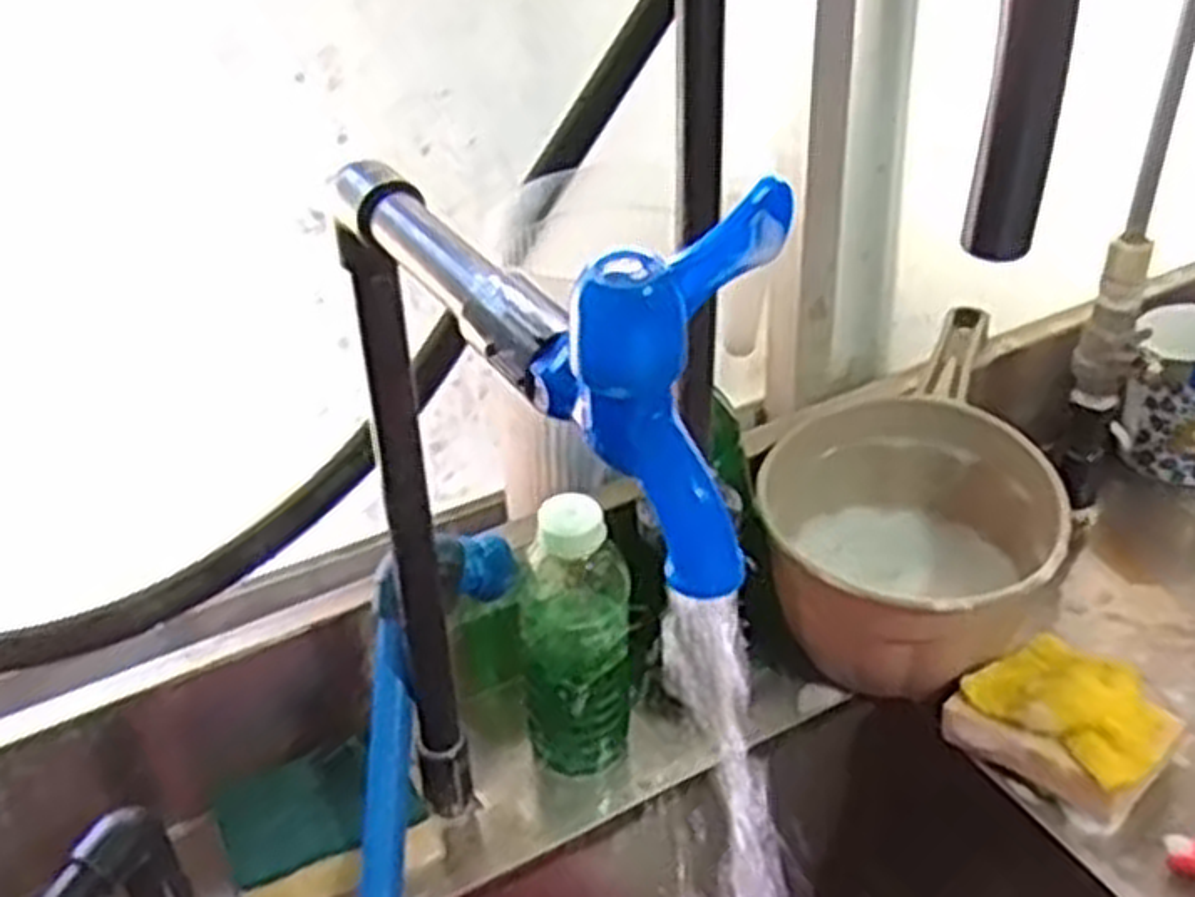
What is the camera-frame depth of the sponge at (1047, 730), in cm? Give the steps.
Opposite edges: (967, 673), (1156, 775)
Real size across the view ≈ 11.6 cm
Size in the image = √((1156 - 967)² + (775 - 673)²) = 215 px
Focal length ≈ 1220 px
Distance from the camera = focal length × real size / size in the image = 1220 × 11.6 / 215 = 65.8 cm
